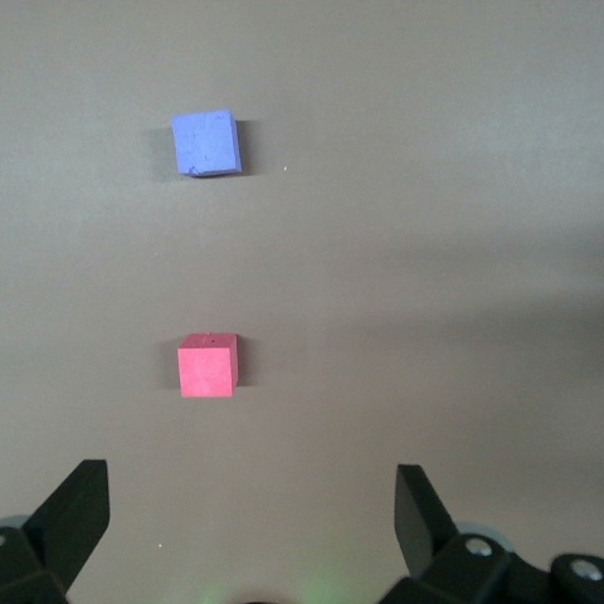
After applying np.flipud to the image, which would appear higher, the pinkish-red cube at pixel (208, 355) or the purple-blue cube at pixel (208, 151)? the pinkish-red cube
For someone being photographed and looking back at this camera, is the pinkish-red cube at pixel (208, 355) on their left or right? right
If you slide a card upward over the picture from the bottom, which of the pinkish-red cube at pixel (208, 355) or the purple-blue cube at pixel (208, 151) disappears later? the purple-blue cube
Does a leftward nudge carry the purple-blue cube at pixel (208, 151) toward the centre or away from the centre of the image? away from the centre
